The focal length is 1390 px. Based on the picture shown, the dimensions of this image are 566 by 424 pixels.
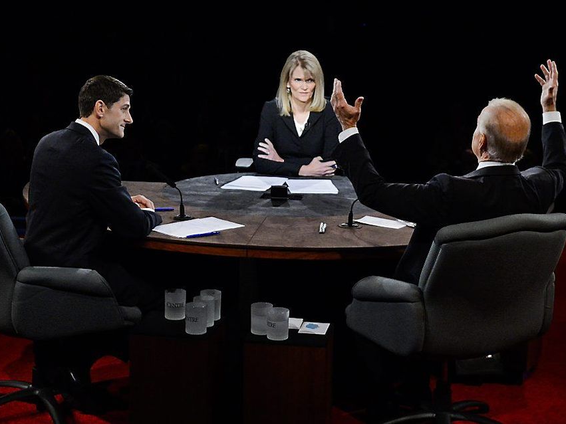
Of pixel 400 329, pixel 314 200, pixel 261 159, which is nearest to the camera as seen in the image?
pixel 400 329

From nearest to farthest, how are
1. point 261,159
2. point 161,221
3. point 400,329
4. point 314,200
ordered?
1. point 400,329
2. point 161,221
3. point 314,200
4. point 261,159

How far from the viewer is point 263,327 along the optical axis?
4863mm

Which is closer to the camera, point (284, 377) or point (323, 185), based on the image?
point (284, 377)

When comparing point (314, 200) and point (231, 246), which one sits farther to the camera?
point (314, 200)

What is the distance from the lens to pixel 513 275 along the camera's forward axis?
4.33 meters

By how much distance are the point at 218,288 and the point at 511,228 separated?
245 centimetres

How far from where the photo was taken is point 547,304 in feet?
15.8

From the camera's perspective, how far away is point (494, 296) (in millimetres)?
4381

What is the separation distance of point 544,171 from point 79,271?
1.66 metres

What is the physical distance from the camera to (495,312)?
446 cm

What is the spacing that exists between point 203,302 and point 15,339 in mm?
2479

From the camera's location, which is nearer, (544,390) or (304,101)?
(544,390)

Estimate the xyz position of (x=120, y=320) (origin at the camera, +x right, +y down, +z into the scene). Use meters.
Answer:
(-0.58, 0.39, 4.99)

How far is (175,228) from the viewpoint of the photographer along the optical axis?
529cm

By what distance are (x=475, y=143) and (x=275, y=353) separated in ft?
3.24

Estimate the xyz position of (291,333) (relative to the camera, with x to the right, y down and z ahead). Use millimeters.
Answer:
(30, 428, 4907)

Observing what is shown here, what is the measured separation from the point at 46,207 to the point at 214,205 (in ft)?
4.59

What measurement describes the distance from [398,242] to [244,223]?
776 mm

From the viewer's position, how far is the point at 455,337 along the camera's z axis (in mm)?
4427

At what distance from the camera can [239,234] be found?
5.17m

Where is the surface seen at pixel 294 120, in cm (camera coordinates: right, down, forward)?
(8, -58, 876)

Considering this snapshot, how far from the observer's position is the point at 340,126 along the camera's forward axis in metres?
8.60
